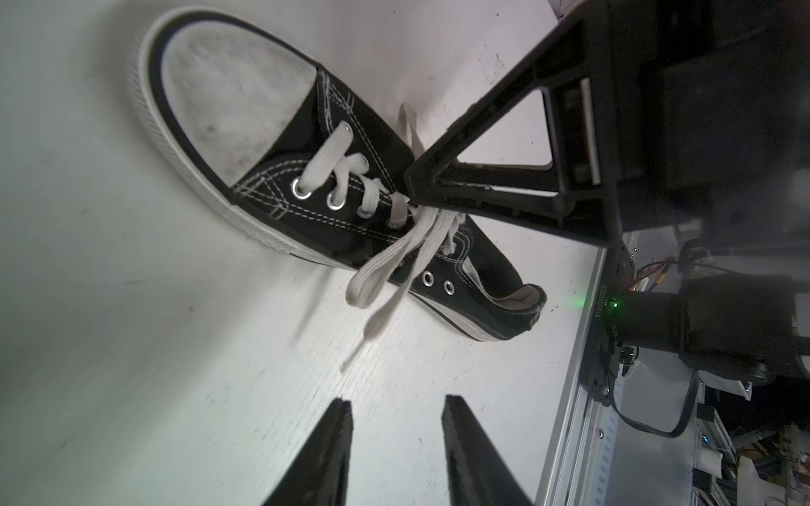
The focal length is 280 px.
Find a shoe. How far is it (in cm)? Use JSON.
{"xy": [291, 157], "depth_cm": 11.6}
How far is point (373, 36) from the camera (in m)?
0.191
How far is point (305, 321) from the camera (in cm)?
15.5
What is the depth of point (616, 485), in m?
0.354
